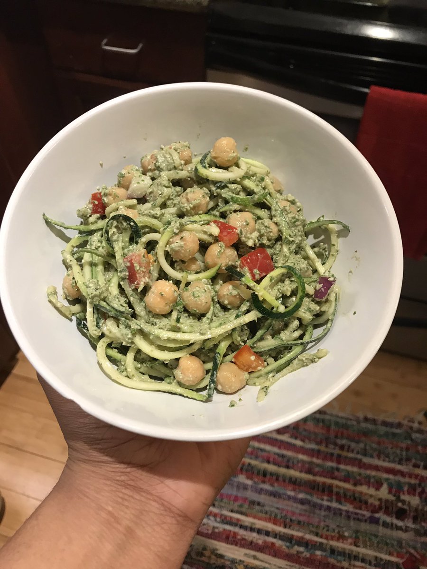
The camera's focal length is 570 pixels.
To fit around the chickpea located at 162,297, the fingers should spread 1.2 centimetres.
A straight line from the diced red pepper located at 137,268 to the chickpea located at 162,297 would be 1.4 centimetres long.
